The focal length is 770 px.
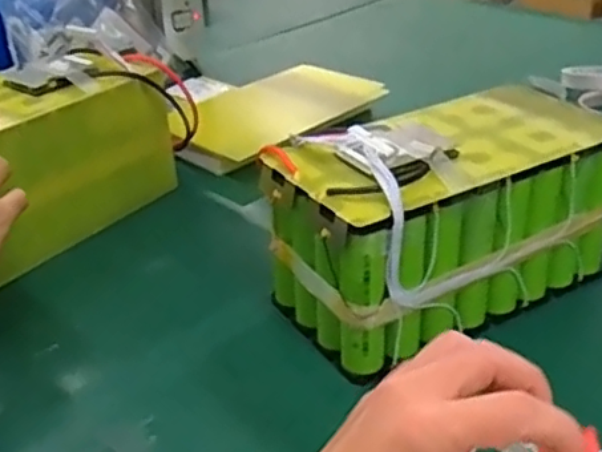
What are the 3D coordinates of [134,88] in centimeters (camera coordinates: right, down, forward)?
(-17.2, -14.2, 79.6)

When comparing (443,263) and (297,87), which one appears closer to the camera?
(443,263)

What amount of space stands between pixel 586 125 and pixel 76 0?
73.6 centimetres

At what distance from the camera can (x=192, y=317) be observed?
0.667m

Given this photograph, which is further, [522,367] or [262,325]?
[262,325]

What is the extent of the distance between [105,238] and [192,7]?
0.493 m

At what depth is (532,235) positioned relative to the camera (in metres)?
0.618

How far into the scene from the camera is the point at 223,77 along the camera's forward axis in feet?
3.936

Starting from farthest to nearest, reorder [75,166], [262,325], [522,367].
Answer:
[75,166]
[262,325]
[522,367]

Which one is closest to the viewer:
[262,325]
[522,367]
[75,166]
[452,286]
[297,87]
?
[522,367]

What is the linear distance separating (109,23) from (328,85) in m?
0.327

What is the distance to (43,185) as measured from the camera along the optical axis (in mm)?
730

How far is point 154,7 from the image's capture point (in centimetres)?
116.6

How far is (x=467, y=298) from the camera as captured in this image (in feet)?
2.005

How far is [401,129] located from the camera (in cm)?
63.2

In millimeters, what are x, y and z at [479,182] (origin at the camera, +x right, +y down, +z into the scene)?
(130, -31, 562)

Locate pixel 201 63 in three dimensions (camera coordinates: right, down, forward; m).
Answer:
(-0.153, -0.251, 1.185)

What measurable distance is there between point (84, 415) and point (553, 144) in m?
0.420

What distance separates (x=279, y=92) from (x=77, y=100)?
34.2 cm

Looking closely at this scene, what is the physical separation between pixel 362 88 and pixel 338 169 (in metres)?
0.466

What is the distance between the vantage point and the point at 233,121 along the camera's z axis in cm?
102.9

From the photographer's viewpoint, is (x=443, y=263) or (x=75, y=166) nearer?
(x=443, y=263)

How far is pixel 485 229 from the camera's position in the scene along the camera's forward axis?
58.4 centimetres
